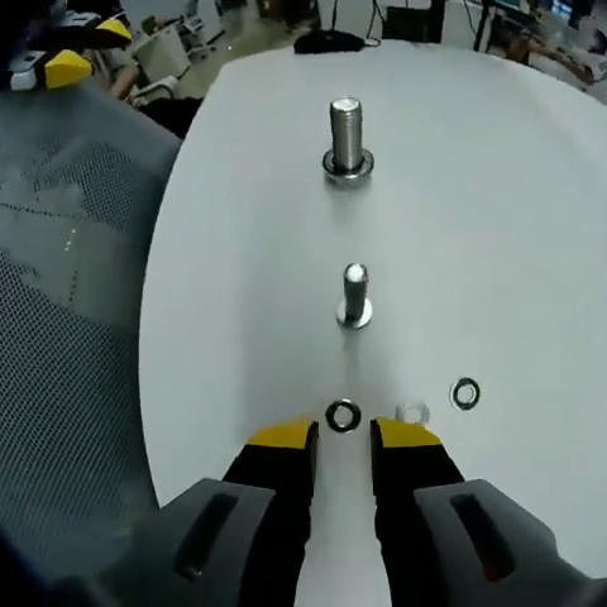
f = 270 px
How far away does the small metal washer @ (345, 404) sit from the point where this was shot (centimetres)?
14.4 cm
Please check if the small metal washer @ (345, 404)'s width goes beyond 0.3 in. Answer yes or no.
yes
